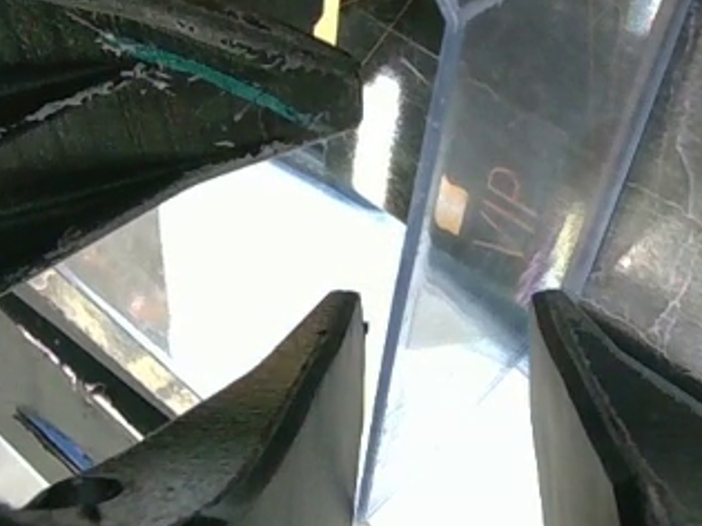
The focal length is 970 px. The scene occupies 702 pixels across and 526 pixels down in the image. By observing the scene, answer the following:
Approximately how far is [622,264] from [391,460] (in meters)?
0.106

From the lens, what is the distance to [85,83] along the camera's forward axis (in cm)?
13.0

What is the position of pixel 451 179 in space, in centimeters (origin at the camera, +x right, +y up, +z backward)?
(1.9, 1.6, -18.1)

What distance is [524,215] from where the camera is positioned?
0.174 metres

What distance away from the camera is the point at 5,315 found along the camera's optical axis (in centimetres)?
41.8

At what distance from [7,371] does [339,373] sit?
1.213 feet

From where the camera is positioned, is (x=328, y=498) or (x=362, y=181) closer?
(x=328, y=498)

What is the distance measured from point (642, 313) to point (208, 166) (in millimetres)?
80

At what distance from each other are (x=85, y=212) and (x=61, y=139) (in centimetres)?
1.2

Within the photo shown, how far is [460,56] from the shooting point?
0.162 meters

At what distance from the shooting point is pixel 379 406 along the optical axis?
23.3 centimetres

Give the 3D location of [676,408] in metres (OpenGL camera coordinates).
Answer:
(0.032, -0.014, -0.094)

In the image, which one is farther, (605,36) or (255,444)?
(605,36)

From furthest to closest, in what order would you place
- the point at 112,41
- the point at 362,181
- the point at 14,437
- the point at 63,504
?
the point at 14,437
the point at 362,181
the point at 112,41
the point at 63,504

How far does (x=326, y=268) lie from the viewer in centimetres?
22.5

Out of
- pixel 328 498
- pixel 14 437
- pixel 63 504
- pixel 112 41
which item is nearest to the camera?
pixel 63 504

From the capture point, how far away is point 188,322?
29.3cm

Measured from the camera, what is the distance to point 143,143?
14.2cm

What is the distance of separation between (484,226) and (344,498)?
78 mm

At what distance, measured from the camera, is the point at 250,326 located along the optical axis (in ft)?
0.868

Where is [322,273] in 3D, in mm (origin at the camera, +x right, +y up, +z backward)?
(-6, -2, -227)

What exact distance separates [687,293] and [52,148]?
0.103 metres
